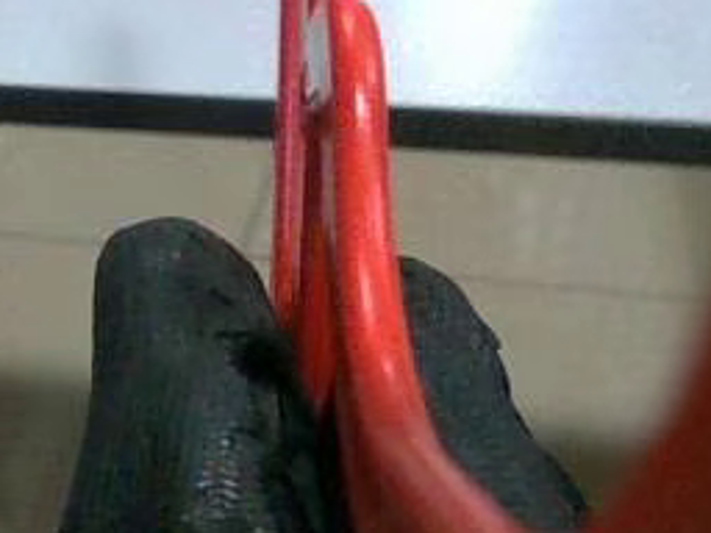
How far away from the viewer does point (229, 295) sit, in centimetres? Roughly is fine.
8 centimetres

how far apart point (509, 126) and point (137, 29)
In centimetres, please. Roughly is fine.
13 centimetres

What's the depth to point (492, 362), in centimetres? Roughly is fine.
8 centimetres

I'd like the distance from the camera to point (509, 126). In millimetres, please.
306 millimetres

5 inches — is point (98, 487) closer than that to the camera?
yes

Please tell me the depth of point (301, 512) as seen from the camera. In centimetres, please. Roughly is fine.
7 centimetres

